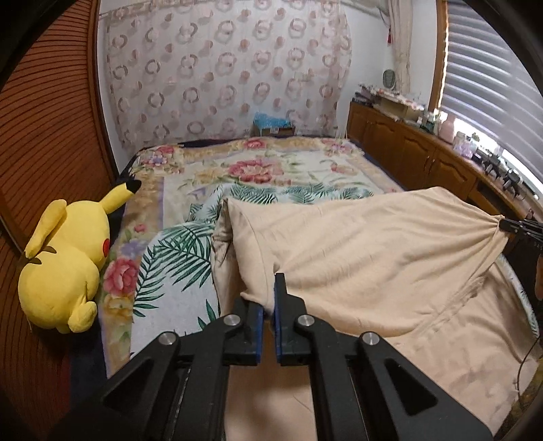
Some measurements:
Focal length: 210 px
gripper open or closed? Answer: Closed, pinching fabric
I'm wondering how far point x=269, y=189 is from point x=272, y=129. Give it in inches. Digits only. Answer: 42.8
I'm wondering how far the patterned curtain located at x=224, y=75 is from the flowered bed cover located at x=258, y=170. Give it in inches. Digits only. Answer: 45.2
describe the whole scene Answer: A black gripper holds up a piece of beige fabric in front of a bed with floral and leaf-print covers, and the fabric's other end is stretched out toward the right edge. A yellow plush toy sits on the left by a slatted wooden door. Behind are a patterned curtain and a long wooden cabinet with small items on top, next to a window with blinds.
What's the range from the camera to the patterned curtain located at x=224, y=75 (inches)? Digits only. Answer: 55.2
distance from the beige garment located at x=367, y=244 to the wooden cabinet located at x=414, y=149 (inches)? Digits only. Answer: 60.1
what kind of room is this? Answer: A bedroom
